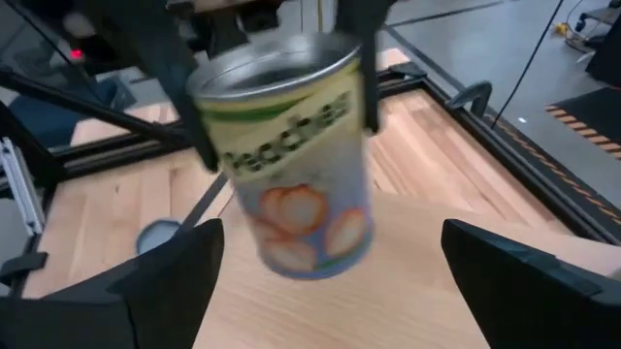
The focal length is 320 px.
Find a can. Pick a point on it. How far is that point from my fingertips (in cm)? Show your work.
Where the fingertips would meet: pixel (338, 229), depth ≈ 10.9 cm
Can: pixel (277, 91), depth ≈ 10.3 cm
Forward = object depth − fingertip depth = 10.3 − 10.9 = -0.6 cm
Right of the fingertips ≈ -2.1 cm
Down from the fingertips ≈ -4.6 cm
Distance = √(forward² + right² + down²) = √((-0.6)² + (-2.1)² + (-4.6)²) = 5.1 cm
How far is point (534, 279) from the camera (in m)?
0.070
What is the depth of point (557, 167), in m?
1.559
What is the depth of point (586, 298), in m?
0.059
